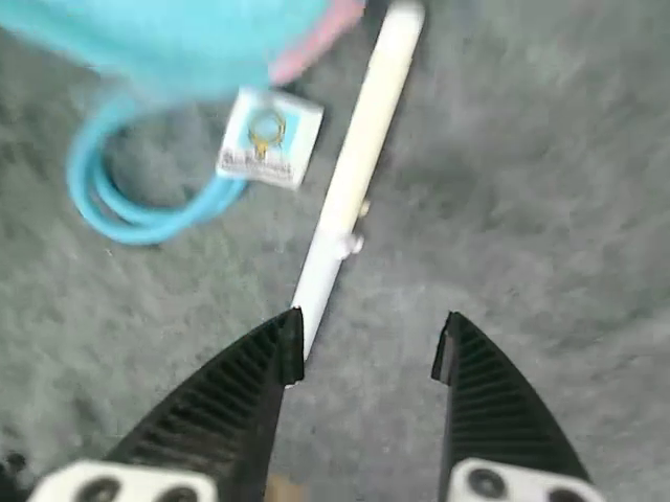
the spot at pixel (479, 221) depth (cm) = 16.7
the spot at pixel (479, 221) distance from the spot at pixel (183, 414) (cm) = 11.8
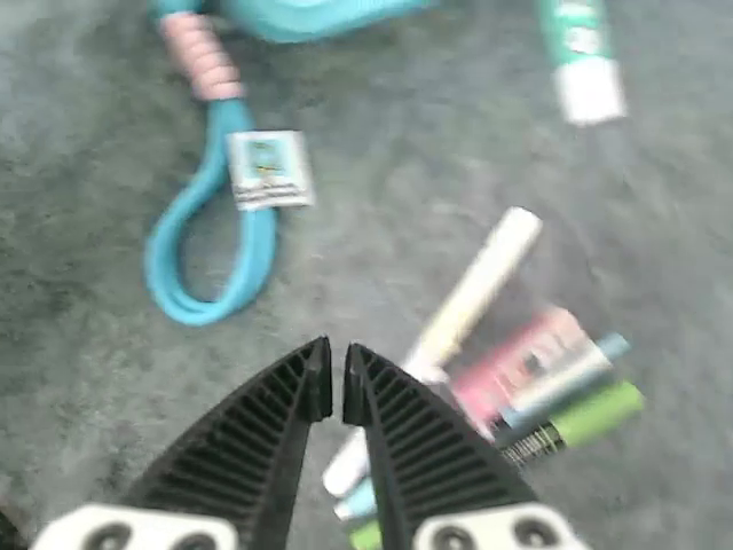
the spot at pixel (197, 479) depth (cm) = 8.4
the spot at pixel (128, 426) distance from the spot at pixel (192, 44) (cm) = 15.0
